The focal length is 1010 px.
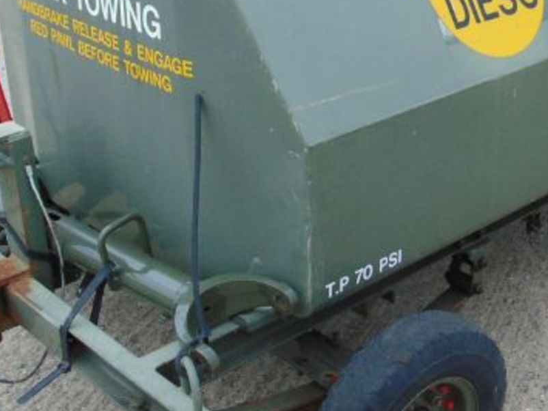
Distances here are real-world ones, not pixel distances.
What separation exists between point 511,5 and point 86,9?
141 centimetres

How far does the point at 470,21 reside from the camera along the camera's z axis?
10.3 feet

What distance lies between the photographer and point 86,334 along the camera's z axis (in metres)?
3.00

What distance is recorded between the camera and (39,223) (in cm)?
357

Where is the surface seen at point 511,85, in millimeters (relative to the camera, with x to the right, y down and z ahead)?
(772, -389, 3214)

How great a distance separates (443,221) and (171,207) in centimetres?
88

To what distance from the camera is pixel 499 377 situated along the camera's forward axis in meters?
3.19

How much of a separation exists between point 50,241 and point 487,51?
5.44 feet

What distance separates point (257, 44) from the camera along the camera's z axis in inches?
107

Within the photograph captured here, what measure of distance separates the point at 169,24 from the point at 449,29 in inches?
34.1

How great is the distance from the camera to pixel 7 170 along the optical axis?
11.1ft

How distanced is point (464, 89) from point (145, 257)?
117cm

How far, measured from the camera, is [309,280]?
2907 mm

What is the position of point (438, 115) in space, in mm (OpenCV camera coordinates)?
(497, -274, 3013)

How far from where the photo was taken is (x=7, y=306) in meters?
3.31

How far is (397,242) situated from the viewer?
10.2 feet

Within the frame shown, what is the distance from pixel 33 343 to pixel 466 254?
1.81 meters

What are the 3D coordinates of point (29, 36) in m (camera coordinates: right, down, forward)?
(-0.90, -0.63, 3.74)
